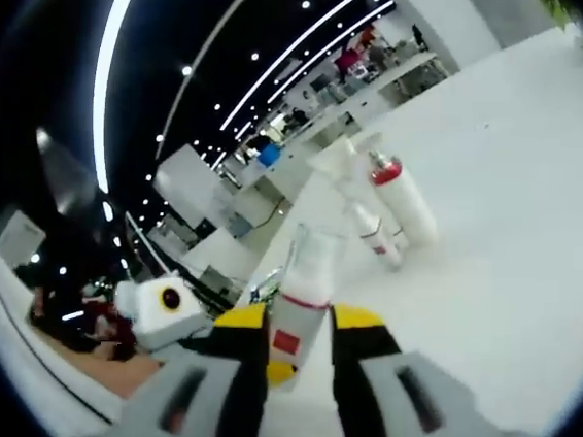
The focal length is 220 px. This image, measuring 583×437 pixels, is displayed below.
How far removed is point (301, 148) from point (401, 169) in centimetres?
257.9

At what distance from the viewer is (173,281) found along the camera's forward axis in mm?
190

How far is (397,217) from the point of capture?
0.832 ft

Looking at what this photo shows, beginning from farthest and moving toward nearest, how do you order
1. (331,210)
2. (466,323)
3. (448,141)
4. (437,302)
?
(331,210)
(448,141)
(437,302)
(466,323)

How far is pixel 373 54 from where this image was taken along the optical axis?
2913 millimetres

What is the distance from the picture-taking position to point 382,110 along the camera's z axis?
6.166 ft

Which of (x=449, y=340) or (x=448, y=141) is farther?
(x=448, y=141)

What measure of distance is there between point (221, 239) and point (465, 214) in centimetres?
212.0

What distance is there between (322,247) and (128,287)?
20.5cm

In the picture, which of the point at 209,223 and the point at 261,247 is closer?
the point at 261,247

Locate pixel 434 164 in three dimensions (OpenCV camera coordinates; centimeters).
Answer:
(29.0, -10.8, 36.0)

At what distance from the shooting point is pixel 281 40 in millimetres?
3433

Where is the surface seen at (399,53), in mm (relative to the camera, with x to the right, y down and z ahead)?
(1554, -2409, 2159)

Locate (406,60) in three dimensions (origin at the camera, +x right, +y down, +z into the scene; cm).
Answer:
(164.9, -228.6, 216.3)

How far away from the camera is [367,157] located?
0.752 feet

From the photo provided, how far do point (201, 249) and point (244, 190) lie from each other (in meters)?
1.869

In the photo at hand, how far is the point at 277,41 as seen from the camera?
133.39 inches

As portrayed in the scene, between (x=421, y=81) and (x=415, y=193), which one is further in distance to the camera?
(x=421, y=81)

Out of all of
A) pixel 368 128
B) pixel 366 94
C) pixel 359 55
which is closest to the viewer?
pixel 368 128

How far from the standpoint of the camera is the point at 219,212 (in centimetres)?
455.1

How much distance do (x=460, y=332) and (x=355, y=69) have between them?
5013mm

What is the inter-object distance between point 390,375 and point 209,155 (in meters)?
5.892

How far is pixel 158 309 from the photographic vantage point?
159 mm
